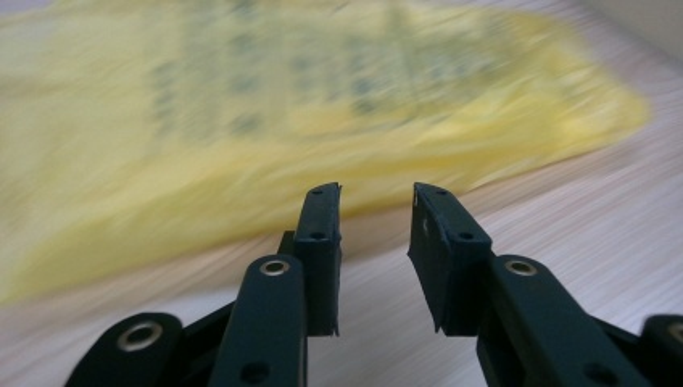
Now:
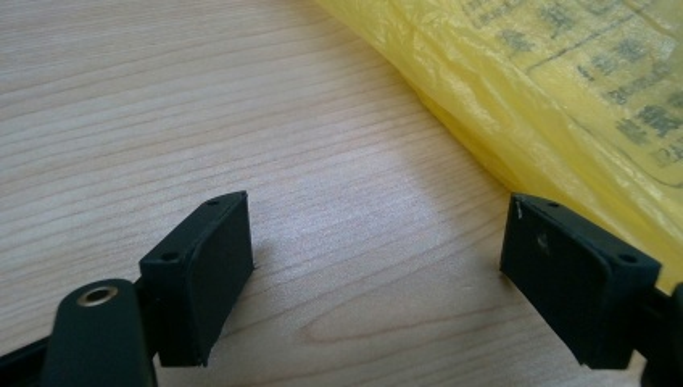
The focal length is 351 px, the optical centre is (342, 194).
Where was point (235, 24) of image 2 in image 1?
[44, 109]
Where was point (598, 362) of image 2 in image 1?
on the gripper
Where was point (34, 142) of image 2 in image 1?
out of view
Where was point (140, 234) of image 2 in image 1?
out of view
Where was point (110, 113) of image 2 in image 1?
out of view
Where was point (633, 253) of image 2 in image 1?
on the gripper
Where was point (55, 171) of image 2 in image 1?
out of view
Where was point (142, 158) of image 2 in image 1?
out of view
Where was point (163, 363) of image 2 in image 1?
on the gripper
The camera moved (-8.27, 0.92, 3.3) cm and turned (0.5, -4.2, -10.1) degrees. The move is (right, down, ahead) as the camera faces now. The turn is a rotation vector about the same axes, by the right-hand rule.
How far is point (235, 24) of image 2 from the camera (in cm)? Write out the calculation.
Same point in image 1: (44, 109)
Lens distortion: small
Without the rotation = (44, 109) rotated by (-0.5, 4.2, 10.1) degrees = (104, 71)
Shift in x = 104 - 235 = -131 px
Pixels from centre = 104 - 342 = -238 px
Depth = (focal length * move right - pixels from centre * move ahead) / shift = (351 * (-8.27) - (-238) * 3.3) / (-131) = (-2902.77 - (-785.4)) / (-131) = -2117.37 / (-131) = 16.2 cm
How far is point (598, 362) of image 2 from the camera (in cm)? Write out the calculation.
Same point in image 1: it moves with the camera, so can't triangulate
Depth by eye: about 6.6 cm
